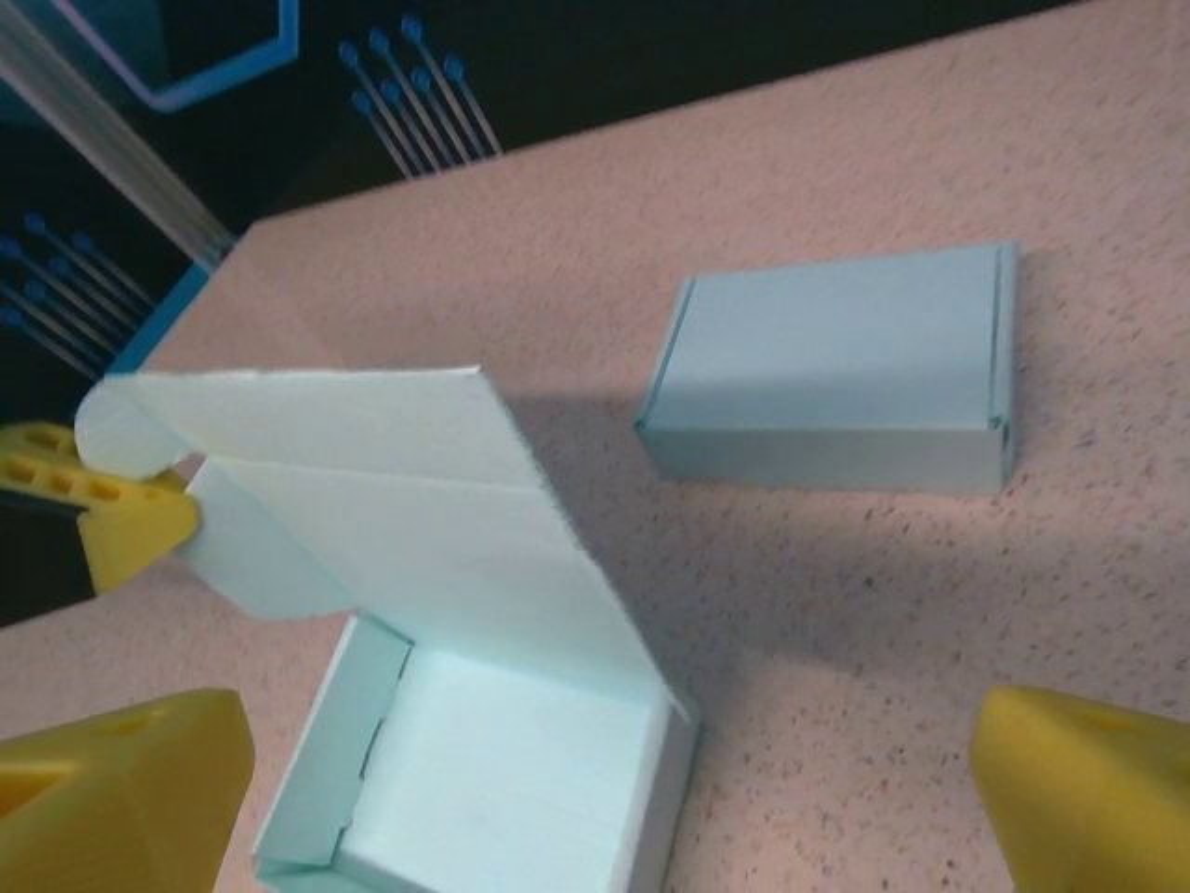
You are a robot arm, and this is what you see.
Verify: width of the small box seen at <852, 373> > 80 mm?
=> yep
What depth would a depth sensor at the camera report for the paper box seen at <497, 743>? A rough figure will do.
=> about 305 mm
